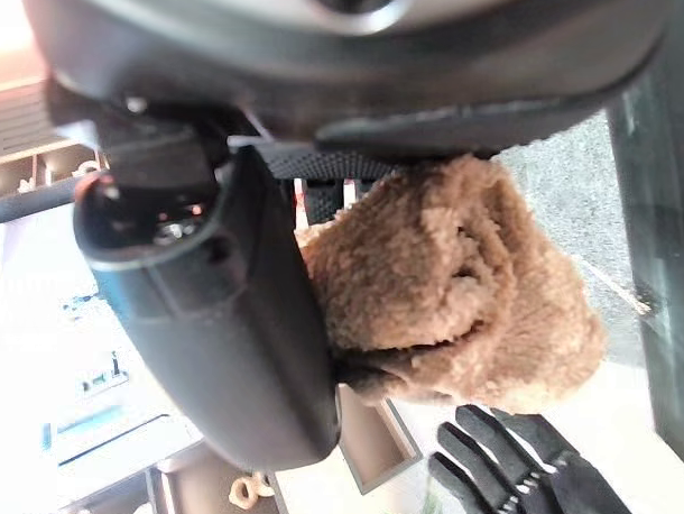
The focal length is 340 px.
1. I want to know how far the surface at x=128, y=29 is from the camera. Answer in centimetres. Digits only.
4.2
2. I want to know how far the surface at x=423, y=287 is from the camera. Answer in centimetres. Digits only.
7.4
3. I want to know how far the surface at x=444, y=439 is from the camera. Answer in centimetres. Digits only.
23.0
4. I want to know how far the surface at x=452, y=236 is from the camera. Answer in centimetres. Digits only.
7.3
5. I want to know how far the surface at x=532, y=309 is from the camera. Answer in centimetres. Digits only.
8.4
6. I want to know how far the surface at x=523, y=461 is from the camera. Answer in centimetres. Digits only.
18.7
